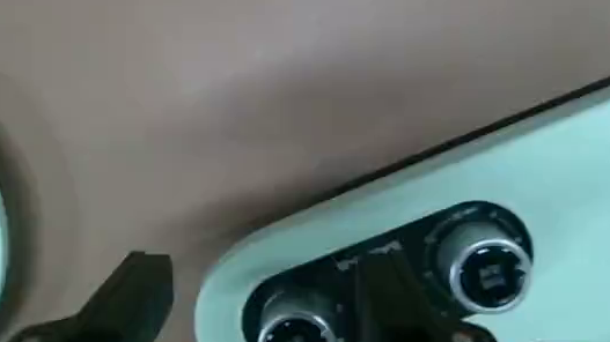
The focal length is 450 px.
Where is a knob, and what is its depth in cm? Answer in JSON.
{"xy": [484, 266], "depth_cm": 17.6}
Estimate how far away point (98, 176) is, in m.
0.256
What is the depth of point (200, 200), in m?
0.255
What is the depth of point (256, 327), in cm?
20.2
